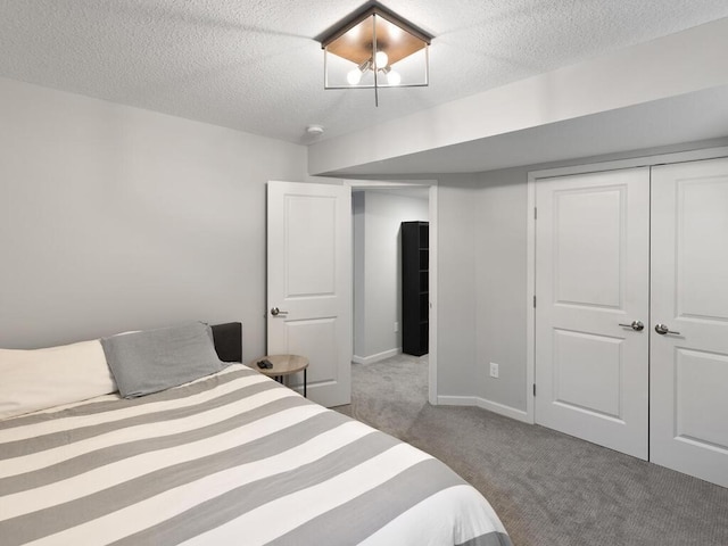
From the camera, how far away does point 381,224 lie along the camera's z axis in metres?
4.92

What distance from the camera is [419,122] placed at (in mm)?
2629

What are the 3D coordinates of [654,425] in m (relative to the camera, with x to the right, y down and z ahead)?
(1.93, 1.02, 2.52)

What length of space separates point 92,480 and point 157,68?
195cm

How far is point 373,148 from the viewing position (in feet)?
9.65

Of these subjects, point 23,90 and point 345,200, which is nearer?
point 23,90

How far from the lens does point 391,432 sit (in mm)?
2930

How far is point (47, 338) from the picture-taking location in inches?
88.5

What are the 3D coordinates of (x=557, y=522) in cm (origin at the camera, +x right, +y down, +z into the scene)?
(101, 130, 197)

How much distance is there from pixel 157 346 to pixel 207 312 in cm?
67

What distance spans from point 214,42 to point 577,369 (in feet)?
10.3

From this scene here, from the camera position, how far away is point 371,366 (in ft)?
15.4

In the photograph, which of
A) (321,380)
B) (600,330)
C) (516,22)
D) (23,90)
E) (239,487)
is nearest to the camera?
(239,487)

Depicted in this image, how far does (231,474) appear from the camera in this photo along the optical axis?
130 cm

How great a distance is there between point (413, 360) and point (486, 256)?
208 centimetres

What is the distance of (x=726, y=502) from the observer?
2.11 metres

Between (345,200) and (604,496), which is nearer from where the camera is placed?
(604,496)

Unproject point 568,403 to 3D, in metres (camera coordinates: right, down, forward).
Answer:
(1.59, 1.01, 2.94)

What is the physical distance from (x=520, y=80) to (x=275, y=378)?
2699 millimetres

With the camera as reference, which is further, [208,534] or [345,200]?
[345,200]

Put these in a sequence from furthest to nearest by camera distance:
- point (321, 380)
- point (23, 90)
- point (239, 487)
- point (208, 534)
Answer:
1. point (321, 380)
2. point (23, 90)
3. point (239, 487)
4. point (208, 534)

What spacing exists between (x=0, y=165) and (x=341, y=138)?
220 centimetres

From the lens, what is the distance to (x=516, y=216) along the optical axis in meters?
3.18
